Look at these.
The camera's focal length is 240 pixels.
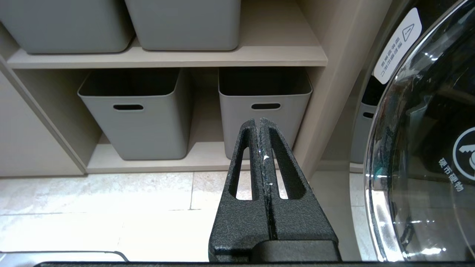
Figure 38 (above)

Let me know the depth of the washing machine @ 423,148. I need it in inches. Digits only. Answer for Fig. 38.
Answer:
11.8
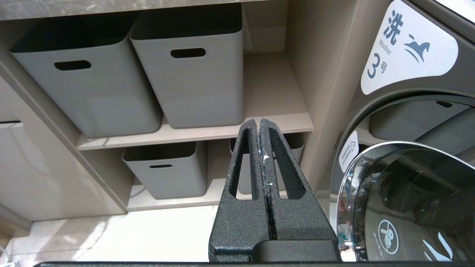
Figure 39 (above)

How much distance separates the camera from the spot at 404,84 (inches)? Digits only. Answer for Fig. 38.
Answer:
12.5
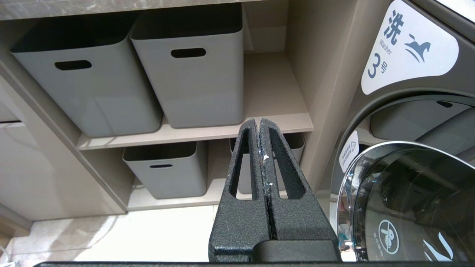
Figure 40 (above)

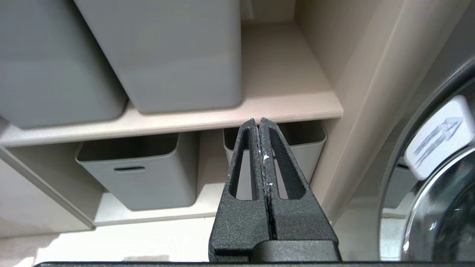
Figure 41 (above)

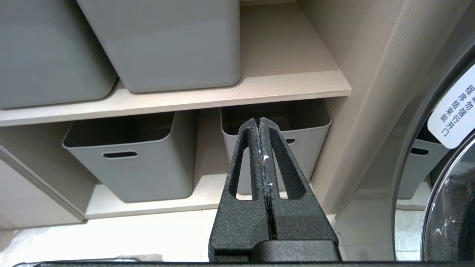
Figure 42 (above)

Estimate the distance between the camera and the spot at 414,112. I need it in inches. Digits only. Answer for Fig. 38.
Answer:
12.3
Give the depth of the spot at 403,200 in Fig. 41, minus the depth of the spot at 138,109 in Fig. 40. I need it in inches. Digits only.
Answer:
-13.0
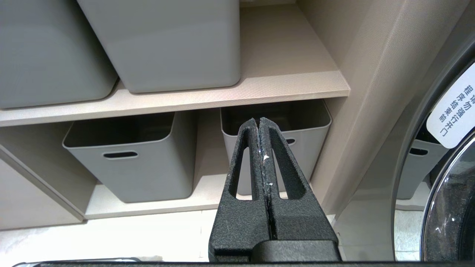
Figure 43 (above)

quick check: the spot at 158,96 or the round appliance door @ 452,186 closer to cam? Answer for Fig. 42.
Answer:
round appliance door @ 452,186
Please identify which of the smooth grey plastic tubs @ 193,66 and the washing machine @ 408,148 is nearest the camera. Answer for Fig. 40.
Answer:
washing machine
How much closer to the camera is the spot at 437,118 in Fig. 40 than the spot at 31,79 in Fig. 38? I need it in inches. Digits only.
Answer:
11.6
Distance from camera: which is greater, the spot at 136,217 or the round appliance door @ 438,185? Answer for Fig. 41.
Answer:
spot at 136,217
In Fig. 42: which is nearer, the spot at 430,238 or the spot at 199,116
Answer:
spot at 430,238
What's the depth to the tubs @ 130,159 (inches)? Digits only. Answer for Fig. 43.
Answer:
22.8
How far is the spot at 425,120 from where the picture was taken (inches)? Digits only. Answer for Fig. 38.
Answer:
11.7
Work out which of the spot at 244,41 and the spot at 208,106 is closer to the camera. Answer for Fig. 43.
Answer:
spot at 208,106
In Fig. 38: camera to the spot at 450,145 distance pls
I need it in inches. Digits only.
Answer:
10.2
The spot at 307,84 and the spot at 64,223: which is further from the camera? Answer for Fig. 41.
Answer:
spot at 64,223
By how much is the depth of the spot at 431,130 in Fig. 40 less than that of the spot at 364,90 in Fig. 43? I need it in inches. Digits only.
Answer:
4.5
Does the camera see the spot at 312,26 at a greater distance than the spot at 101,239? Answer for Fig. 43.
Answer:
nope
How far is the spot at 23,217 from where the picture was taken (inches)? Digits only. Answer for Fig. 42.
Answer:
27.3
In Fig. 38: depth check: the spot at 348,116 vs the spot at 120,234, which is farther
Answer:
spot at 120,234
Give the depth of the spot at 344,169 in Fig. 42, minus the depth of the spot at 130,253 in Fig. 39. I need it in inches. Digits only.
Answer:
-14.3
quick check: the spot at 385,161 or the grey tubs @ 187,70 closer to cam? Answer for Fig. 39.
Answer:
spot at 385,161
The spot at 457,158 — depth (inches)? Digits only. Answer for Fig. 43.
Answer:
9.3
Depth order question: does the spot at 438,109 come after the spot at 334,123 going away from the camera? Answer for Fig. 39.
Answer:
nope
